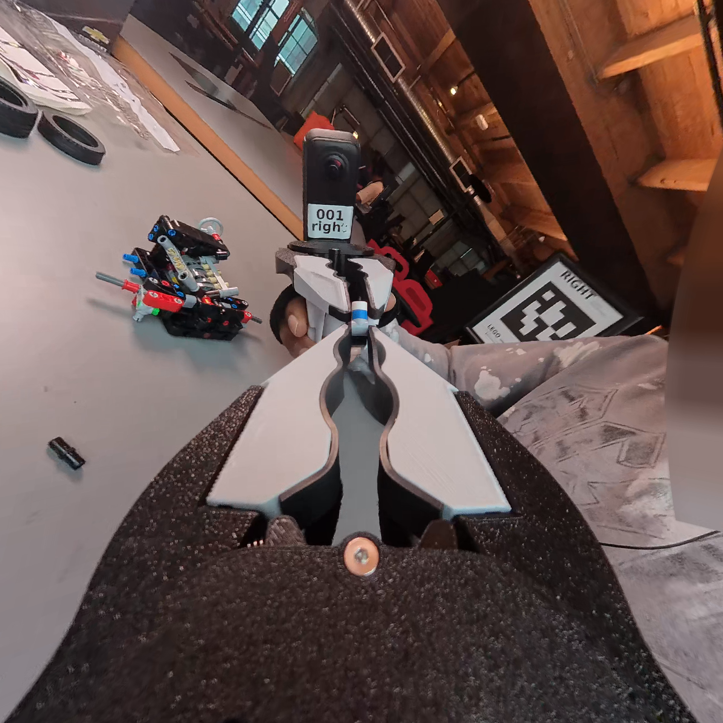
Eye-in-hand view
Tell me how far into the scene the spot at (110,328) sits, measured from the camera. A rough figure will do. The range from the camera to the spot at (110,328) is 19 cm.
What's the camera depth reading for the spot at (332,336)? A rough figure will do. The spot at (332,336) has a depth from the camera of 12 cm.
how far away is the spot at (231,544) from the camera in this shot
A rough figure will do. The spot at (231,544) is at a depth of 6 cm.
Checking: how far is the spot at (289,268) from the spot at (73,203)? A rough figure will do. The Euclidean distance from the spot at (289,268) to the spot at (73,203) measures 19 cm.
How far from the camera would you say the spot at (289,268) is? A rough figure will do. The spot at (289,268) is at a depth of 20 cm.
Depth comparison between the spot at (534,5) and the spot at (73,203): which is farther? For the spot at (534,5) versus the spot at (73,203), the deeper object is the spot at (534,5).
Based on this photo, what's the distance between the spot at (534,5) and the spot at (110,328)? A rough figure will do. A string stretched from the spot at (534,5) to the spot at (110,328) would measure 447 cm.
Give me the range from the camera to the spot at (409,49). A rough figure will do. As far as I can tell, the spot at (409,49) is 488 cm from the camera.
